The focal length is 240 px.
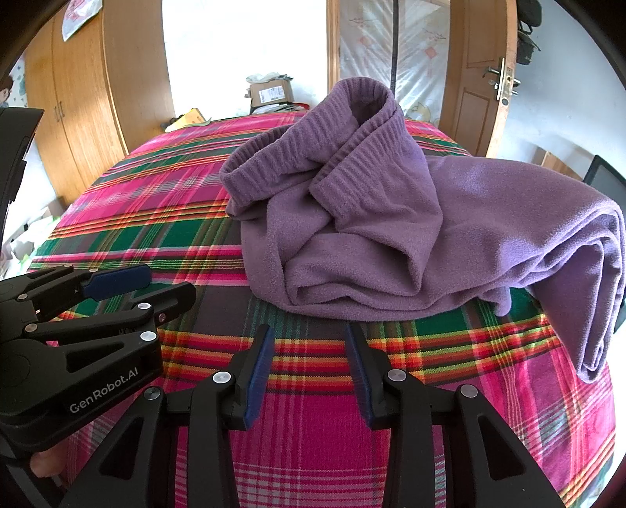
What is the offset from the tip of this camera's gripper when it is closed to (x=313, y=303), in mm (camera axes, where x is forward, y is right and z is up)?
(4, 0, 17)

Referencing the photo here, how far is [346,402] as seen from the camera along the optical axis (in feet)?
0.337

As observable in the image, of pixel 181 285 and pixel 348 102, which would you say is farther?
pixel 348 102

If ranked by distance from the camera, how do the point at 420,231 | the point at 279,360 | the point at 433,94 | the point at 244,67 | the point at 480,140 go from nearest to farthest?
the point at 279,360 < the point at 420,231 < the point at 480,140 < the point at 244,67 < the point at 433,94

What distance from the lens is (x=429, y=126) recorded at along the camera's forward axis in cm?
45.0

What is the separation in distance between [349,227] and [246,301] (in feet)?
0.268

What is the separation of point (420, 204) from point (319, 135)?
85 mm

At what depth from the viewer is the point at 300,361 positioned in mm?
118

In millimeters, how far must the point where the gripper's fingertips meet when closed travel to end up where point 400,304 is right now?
52

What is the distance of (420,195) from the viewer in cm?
15.8

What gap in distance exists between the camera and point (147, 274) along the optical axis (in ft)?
0.483

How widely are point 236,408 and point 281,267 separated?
8.2 cm

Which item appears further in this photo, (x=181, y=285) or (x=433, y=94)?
(x=433, y=94)

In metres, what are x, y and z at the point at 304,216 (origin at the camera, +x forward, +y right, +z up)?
(0.150, -0.005, 0.033)

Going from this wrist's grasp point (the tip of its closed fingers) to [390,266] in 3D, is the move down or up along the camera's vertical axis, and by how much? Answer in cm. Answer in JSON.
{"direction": "up", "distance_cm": 3.8}

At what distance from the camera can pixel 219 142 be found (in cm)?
35.6

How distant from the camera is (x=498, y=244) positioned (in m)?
0.112

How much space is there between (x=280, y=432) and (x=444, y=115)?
74.34 inches

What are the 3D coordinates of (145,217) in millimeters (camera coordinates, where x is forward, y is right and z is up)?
(214, -182, 56)

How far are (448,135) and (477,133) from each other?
24.73 inches

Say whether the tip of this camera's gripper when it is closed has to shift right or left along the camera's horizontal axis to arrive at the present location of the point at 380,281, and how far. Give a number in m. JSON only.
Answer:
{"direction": "right", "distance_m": 0.036}

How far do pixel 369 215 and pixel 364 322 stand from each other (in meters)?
0.072

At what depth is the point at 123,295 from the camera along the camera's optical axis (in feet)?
0.479

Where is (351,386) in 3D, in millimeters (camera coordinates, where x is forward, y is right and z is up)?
(108, 19, -58)

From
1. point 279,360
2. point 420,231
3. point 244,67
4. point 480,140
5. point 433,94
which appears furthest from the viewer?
point 433,94

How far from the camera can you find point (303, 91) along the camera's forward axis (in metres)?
1.087

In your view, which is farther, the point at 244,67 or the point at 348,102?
the point at 244,67
